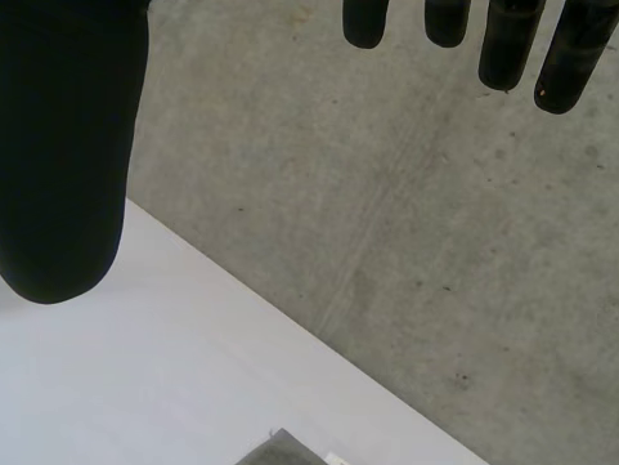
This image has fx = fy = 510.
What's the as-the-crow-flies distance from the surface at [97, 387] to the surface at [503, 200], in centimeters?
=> Somewhere around 49.5 centimeters.
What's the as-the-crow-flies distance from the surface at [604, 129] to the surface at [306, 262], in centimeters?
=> Somewhere around 43.3 centimeters.
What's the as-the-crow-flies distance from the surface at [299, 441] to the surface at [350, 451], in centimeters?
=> Somewhere around 6.2 centimeters.
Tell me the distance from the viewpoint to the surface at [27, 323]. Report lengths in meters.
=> Estimated at 0.520 meters.
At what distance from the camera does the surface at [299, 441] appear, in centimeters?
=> The camera is 52.1 centimeters from the surface at [299, 441].
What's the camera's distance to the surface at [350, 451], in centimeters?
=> 54.1 centimeters from the camera.
